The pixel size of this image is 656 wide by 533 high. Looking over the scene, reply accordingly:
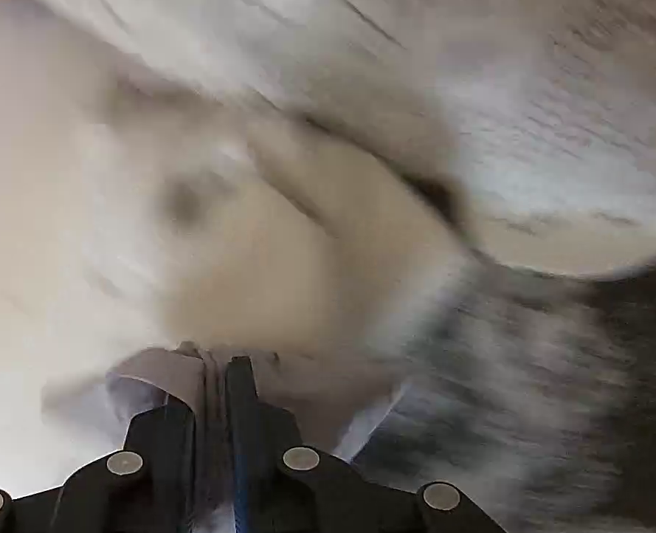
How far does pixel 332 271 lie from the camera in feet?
0.848

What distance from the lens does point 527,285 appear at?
0.248 metres

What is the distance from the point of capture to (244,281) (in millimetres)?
259

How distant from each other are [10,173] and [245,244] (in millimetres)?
491

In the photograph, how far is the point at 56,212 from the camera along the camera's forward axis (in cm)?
57.9

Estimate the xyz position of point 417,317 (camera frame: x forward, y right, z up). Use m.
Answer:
(0.265, 0.053, -0.029)

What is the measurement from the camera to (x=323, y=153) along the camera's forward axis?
0.279 metres

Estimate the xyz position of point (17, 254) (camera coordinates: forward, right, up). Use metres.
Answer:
(0.555, -0.448, 0.017)

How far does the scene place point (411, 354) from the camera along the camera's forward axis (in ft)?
0.889

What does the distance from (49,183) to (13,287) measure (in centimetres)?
16.9

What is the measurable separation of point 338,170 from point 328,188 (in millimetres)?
14

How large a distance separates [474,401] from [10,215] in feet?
2.072

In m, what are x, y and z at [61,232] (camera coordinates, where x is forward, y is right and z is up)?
(0.590, -0.389, 0.050)

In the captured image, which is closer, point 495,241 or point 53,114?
point 495,241

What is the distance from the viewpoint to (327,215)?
0.267 metres

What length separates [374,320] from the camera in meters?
0.260

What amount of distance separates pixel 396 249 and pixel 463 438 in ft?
0.374

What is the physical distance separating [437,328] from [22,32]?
66.1 cm

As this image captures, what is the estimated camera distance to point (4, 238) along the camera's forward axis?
54.0cm

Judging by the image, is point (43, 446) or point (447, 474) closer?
point (447, 474)

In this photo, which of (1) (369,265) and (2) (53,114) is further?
(2) (53,114)
